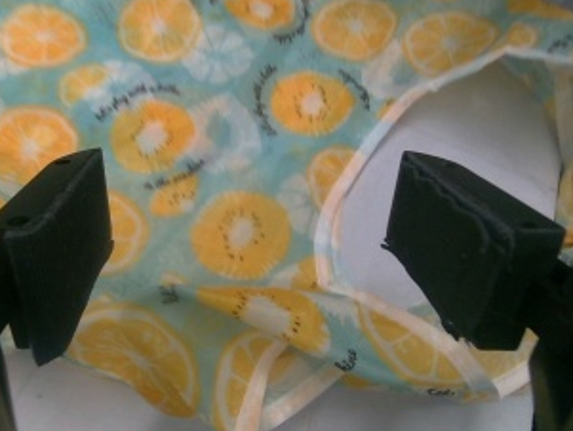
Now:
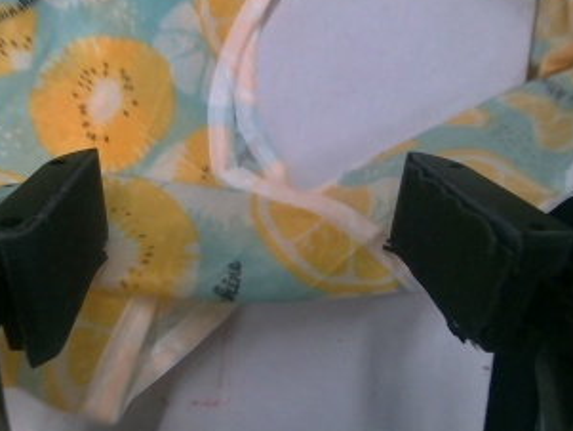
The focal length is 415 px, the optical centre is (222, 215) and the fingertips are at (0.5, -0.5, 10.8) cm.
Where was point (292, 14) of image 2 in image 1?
[368, 187]
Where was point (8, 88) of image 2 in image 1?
[178, 223]
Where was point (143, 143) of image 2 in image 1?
[268, 263]
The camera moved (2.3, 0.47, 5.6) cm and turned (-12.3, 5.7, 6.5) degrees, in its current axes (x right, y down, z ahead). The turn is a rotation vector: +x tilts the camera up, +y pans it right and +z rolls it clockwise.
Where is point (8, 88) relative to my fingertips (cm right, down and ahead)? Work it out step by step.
In image 1: (178, 223)
Lens distortion: small
Without the rotation = (178, 223) rotated by (12.3, -5.7, -6.5) degrees = (130, 140)
Disparity in x = 130 - 8 = 122 px
Pixels from centre = 130 - 222 = -92 px
Depth = (focal length · move right - pixels from centre · move ahead) / disparity = (415 · 2.3 - (-92) · 5.6) / 122 = (954.5 - (-515.2)) / 122 = 1469.7 / 122 = 12.0 cm
Right of the camera = (x - centre x) · depth / focal length = (8 - 222) · 12.0 / 415 = -6.2 cm
Down from the camera = (y - centre y) · depth / focal length = (88 - 215) · 12.0 / 415 = -3.7 cm
From the fingertips = (right, down, depth) - fingertips = (-6.2, -3.7, 12.0) - (0.5, -0.5, 10.8) = (-6.7, -3.2, 1.2) cm
Between the fingers? no
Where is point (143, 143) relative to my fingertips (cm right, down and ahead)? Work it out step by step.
In image 1: (268, 263)
Lens distortion: small
Without the rotation = (268, 263) rotated by (12.3, -5.7, -6.5) degrees = (226, 171)
Disparity in x = 226 - 143 = 83 px
Pixels from centre = 226 - 222 = 4 px
Depth = (focal length · move right - pixels from centre · move ahead) / disparity = (415 · 2.3 - 4 · 5.6) / 83 = (954.5 - 22.4) / 83 = 932.1 / 83 = 11.2 cm
Right of the camera = (x - centre x) · depth / focal length = (143 - 222) · 11.2 / 415 = -2.1 cm
Down from the camera = (y - centre y) · depth / focal length = (143 - 215) · 11.2 / 415 = -1.9 cm
From the fingertips = (right, down, depth) - fingertips = (-2.1, -1.9, 11.2) - (0.5, -0.5, 10.8) = (-2.6, -1.4, 0.4) cm
Between the fingers? maybe
